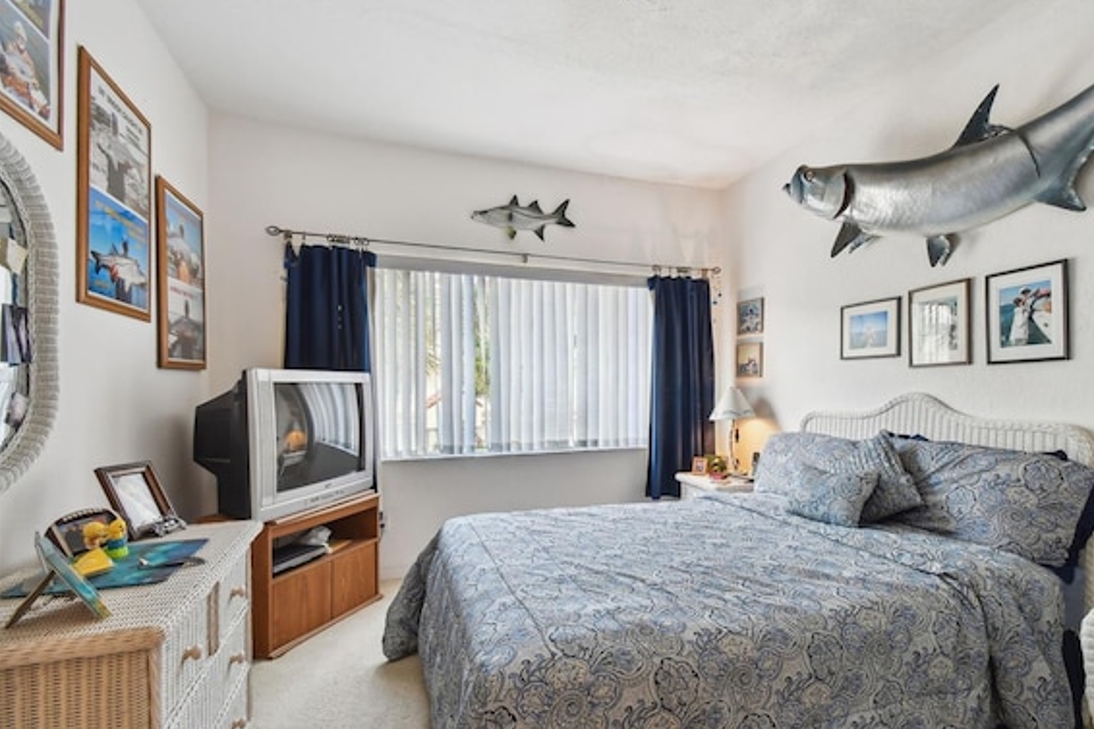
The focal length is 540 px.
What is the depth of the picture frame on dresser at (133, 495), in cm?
170.9
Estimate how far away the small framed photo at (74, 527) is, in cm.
138.4
